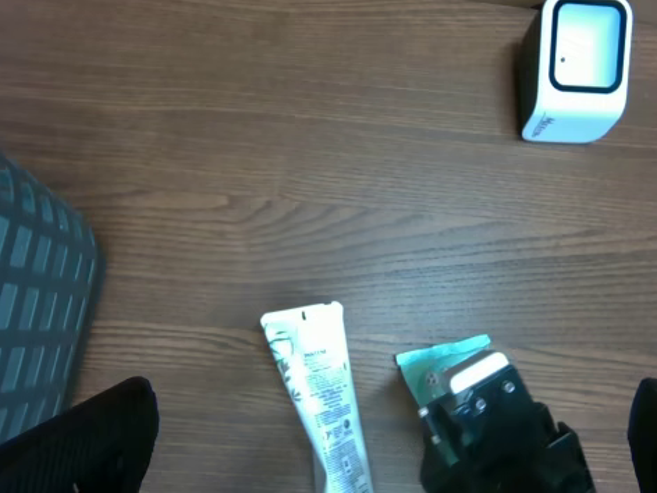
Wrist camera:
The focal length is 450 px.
* **L/R of the tube at (302, 330) w.r.t. gripper:** left
* **fingertips to the tube at (302, 330) along approach axis (centimetres):** 24.0
* **forward gap from the fingertips along the gripper's axis to the grey plastic basket at (20, 258) (centimetres):** 16.4
* **the grey plastic basket at (20, 258) left or right of hand:** left
